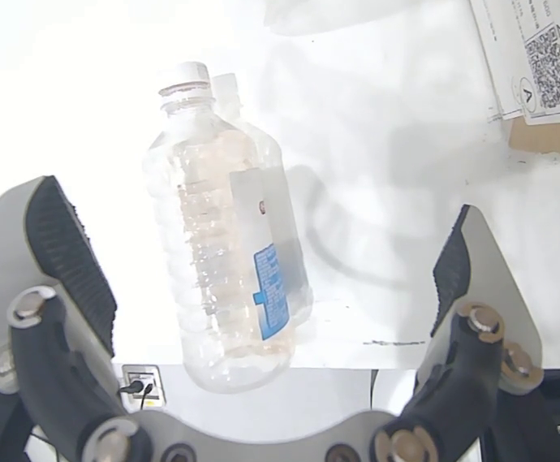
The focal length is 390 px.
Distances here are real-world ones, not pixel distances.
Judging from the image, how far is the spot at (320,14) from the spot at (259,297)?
approx. 15.2 cm
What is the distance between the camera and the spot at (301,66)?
approx. 20.7 cm
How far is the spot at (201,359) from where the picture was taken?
approx. 19.6 cm
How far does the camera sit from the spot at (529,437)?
approx. 7.5 cm
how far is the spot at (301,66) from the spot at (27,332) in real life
approx. 18.3 cm
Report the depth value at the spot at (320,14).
approx. 19.7 cm
